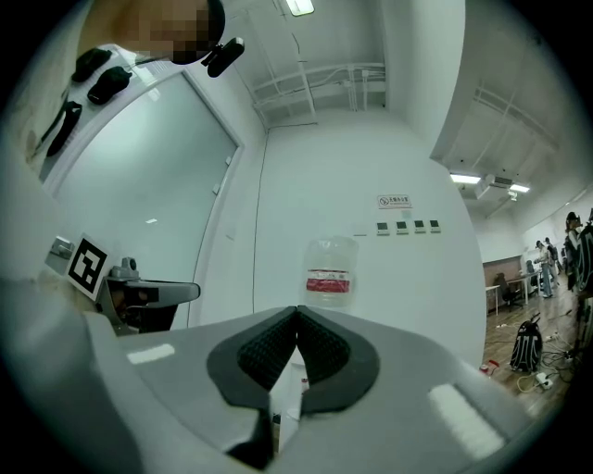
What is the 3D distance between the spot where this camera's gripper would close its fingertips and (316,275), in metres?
0.553

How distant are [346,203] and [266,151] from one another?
1.206 metres

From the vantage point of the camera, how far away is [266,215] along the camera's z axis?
3.796ft

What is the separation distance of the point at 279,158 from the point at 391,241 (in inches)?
52.68

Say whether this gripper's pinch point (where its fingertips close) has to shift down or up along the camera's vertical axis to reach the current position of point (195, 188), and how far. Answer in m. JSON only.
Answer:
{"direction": "up", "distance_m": 0.394}

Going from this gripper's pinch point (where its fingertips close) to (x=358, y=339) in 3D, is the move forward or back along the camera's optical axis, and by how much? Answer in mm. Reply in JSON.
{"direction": "back", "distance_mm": 47}

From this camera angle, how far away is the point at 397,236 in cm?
81.7

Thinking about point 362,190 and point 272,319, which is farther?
point 362,190

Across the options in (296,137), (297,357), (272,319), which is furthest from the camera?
(296,137)

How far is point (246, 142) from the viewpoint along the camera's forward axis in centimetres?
134.2

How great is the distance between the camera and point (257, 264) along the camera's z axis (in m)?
1.010

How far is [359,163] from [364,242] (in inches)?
29.45

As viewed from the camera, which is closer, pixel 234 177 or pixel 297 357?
pixel 297 357

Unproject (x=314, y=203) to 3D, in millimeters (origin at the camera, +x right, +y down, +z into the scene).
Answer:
(147, -254, 1079)

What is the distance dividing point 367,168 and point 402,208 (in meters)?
0.473

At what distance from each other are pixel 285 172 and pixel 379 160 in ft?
2.922

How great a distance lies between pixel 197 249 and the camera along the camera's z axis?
85.9 cm

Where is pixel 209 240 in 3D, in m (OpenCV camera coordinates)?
(-0.625, 0.036, 0.923)

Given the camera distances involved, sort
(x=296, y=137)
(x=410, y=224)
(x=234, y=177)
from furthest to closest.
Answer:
(x=296, y=137), (x=234, y=177), (x=410, y=224)

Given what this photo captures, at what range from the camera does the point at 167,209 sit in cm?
67.6

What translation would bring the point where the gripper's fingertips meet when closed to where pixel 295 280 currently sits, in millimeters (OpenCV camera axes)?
(2, 242, 789)

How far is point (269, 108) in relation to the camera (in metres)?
1.635

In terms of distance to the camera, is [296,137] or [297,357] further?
[296,137]

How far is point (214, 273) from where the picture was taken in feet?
3.042

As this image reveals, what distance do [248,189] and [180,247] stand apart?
0.856 metres

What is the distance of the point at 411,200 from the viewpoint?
0.867 metres

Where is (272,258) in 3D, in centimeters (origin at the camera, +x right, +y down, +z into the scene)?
(-16.6, 17.0, 99.3)
